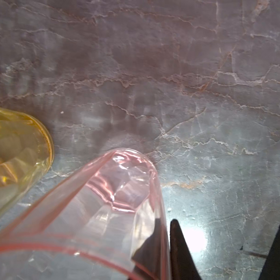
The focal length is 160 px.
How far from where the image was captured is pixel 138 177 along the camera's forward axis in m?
0.154

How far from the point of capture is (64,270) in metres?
0.180

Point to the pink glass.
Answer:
[100, 212]

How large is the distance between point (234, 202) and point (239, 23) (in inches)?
6.24

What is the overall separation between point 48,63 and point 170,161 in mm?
131

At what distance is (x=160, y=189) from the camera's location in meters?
0.155

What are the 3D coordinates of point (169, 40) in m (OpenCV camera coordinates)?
(0.026, -0.080, 0.133)

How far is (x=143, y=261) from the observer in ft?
0.214

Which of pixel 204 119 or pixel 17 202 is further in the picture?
pixel 17 202

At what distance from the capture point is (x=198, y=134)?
14.3 cm

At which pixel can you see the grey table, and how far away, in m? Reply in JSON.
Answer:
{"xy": [184, 72], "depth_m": 0.136}

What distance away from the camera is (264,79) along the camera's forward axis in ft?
0.425

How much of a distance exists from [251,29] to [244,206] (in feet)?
0.520

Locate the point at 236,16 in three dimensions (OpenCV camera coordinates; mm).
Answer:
(84, -100, 124)

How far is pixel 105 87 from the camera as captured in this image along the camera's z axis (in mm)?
144

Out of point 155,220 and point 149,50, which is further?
point 155,220

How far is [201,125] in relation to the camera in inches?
5.57

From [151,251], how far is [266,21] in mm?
186

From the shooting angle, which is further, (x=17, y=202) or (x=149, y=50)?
(x=17, y=202)
